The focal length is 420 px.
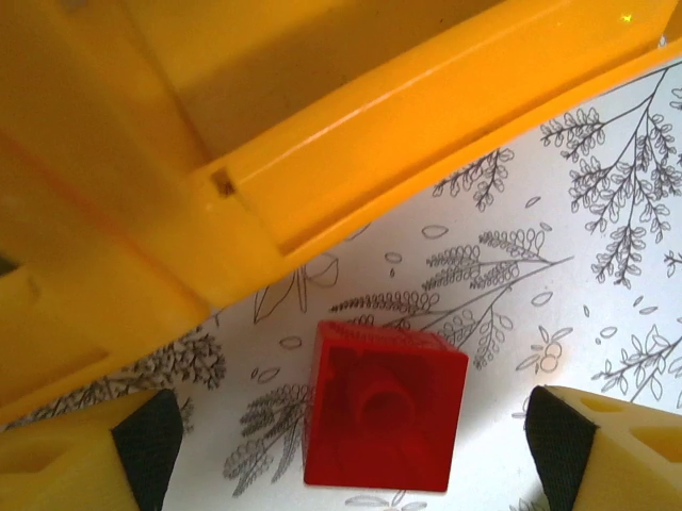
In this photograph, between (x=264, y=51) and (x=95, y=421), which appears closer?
(x=95, y=421)

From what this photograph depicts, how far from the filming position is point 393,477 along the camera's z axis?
0.089 meters

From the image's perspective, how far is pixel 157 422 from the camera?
0.276 feet

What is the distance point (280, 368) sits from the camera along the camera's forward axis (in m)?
0.108

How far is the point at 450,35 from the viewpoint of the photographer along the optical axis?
0.065 m

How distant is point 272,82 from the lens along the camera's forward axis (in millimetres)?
100

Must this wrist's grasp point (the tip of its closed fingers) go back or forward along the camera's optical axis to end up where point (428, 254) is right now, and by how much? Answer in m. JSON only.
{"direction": "forward", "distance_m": 0.018}

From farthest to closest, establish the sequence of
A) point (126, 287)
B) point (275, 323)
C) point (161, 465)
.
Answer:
point (275, 323), point (161, 465), point (126, 287)

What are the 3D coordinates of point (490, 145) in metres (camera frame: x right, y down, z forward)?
(0.027, -0.021, 0.077)

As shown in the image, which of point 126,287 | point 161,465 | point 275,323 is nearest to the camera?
point 126,287

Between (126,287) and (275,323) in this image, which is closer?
(126,287)

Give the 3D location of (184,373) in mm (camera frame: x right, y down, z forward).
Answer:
(-41, 30, 105)

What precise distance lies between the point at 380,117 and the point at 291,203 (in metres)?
0.020

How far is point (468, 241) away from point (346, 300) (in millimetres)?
37

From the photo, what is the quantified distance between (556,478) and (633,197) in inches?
3.23

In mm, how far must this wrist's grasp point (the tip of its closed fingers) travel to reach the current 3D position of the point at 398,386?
12

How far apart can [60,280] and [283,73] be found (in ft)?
0.228

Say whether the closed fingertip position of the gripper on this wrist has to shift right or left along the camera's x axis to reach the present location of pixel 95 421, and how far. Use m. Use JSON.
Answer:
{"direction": "left", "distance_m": 0.047}

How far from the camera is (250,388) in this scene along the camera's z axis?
0.351 ft

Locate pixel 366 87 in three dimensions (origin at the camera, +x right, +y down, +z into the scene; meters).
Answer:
(0.003, -0.026, 0.063)

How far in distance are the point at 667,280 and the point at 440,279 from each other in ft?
0.229

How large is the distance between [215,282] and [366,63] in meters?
0.069

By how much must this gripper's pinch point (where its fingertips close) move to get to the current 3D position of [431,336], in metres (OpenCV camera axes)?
(0.020, -0.014, 0.010)

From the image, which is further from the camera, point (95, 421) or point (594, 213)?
point (594, 213)

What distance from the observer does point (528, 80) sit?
0.242 feet

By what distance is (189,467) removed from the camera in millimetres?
106

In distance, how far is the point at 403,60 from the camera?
6.4cm
